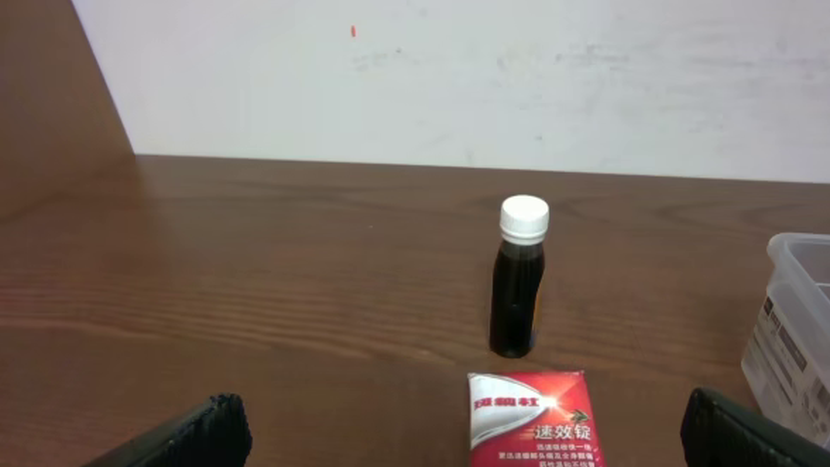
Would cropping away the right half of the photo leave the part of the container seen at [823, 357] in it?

no

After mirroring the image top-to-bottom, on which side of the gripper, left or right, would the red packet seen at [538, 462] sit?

right

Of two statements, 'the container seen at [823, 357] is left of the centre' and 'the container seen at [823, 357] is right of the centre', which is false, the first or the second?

the first

